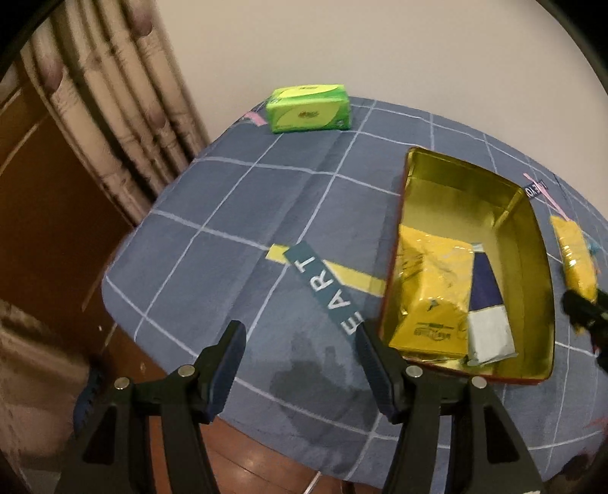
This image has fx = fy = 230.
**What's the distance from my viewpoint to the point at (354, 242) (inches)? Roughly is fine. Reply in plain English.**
Seen from the camera, the point at (354, 242) lies at a depth of 9 inches.

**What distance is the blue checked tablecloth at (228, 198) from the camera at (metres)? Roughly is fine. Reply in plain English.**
The camera is separated from the blue checked tablecloth at (228, 198) by 0.29 metres.

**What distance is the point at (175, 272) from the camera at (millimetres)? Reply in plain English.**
The depth of the point at (175, 272) is 240 millimetres.

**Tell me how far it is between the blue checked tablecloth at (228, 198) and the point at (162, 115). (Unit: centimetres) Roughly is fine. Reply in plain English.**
The real-world distance between the blue checked tablecloth at (228, 198) and the point at (162, 115) is approximately 59 centimetres.

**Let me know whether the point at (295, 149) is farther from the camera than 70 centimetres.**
No.

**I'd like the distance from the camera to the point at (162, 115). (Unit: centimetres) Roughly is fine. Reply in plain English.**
Looking through the camera, the point at (162, 115) is about 55 centimetres away.

